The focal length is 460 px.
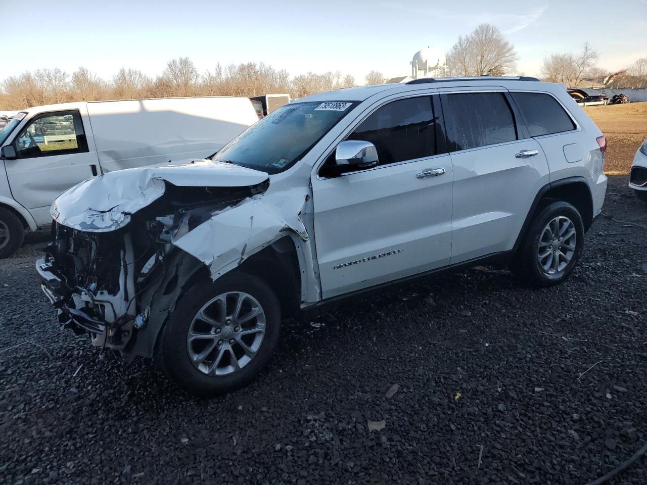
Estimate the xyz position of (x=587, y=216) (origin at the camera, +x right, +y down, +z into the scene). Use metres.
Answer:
(2.67, -0.26, 4.70)

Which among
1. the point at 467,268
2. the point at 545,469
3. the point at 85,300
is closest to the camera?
the point at 545,469

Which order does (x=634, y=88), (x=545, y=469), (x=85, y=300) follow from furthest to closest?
(x=634, y=88), (x=85, y=300), (x=545, y=469)

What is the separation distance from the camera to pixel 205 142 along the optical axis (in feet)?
27.8

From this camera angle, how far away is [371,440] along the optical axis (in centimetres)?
265

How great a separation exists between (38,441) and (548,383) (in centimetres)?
319

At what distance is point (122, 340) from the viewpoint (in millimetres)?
2803

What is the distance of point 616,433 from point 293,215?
7.49ft

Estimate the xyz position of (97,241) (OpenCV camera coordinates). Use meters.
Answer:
(-1.43, 0.00, 2.93)

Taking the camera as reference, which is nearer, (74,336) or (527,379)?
(527,379)

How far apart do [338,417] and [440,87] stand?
2761 mm

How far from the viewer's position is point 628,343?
11.5 ft

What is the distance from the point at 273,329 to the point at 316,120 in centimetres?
164

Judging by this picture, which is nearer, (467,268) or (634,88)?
(467,268)

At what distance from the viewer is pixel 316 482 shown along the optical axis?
7.82ft

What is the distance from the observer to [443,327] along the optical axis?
3924 millimetres

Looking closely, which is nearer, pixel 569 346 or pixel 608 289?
pixel 569 346

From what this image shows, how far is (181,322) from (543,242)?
3.39 m

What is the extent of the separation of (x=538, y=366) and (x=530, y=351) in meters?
0.21

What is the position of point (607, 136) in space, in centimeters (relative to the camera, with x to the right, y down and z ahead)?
(1121, -419, 1831)

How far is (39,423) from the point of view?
2.88 meters

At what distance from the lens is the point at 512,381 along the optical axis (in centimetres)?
313

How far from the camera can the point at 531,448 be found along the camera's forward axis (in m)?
2.53
